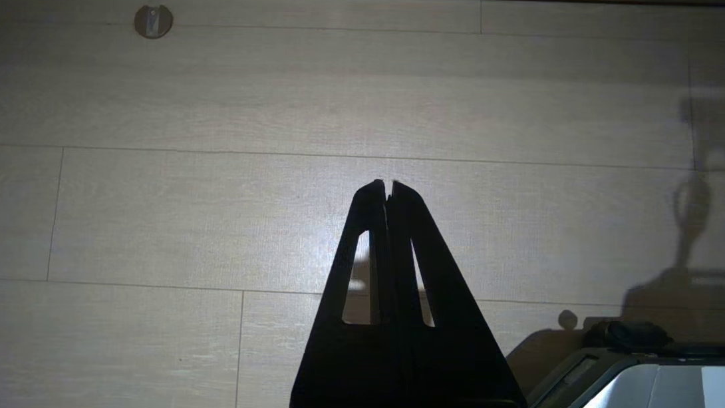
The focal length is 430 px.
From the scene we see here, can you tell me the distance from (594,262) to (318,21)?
1.745ft

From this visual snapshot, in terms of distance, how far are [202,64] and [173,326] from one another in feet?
1.264

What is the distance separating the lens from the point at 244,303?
594 millimetres

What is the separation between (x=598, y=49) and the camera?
65.2 cm

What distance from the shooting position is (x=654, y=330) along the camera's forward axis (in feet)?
1.495

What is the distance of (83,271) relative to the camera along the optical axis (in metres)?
0.601

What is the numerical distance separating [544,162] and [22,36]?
2.653ft

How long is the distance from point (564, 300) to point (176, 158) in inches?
23.15

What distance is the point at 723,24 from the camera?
2.159 feet

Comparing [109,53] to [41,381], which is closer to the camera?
[41,381]

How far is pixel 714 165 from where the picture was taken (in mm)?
631

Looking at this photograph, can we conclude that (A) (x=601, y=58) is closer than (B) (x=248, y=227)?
No

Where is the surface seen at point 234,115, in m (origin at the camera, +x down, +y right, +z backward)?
(-0.131, -0.190, -0.634)

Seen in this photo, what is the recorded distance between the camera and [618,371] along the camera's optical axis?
0.356 metres

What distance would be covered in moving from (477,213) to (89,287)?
56.4 cm

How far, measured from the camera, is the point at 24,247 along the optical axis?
1.995 ft

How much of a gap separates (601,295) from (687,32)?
16.29 inches

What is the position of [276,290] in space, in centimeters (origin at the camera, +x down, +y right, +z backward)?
(12.1, -12.1, -59.7)

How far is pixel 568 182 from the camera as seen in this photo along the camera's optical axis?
2.050ft

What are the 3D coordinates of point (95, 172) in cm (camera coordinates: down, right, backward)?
(-4.7, -39.5, -62.2)
